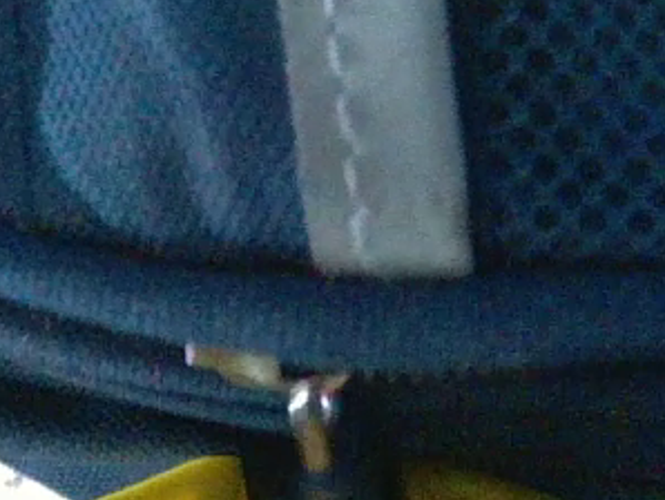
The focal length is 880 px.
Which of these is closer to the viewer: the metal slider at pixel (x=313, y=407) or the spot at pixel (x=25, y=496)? The metal slider at pixel (x=313, y=407)
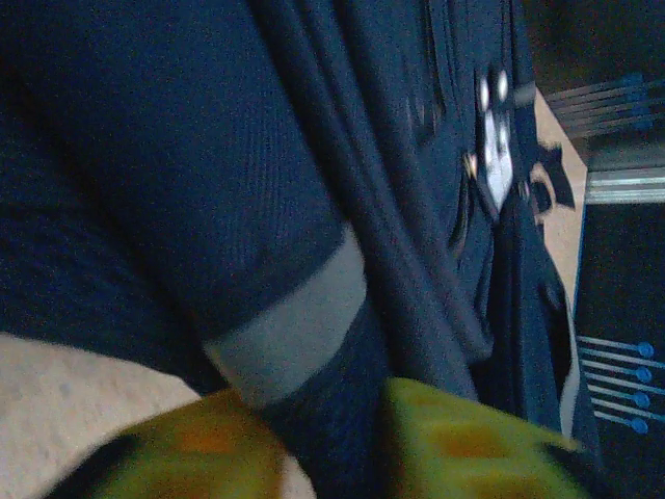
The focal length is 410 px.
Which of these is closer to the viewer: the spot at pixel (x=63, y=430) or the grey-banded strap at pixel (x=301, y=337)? The grey-banded strap at pixel (x=301, y=337)
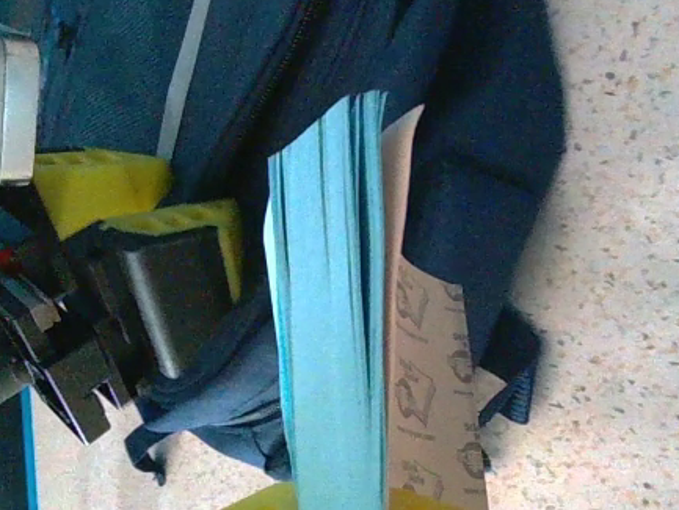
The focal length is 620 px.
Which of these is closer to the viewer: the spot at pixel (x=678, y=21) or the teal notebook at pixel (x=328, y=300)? The teal notebook at pixel (x=328, y=300)
